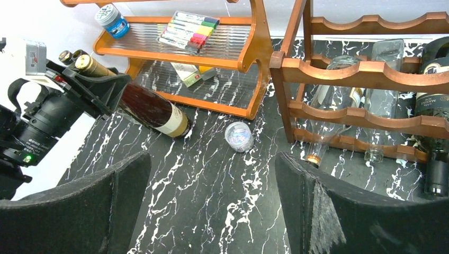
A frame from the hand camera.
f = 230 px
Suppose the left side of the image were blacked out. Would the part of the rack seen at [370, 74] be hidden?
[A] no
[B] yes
A

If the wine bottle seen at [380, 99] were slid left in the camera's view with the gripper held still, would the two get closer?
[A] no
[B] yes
B

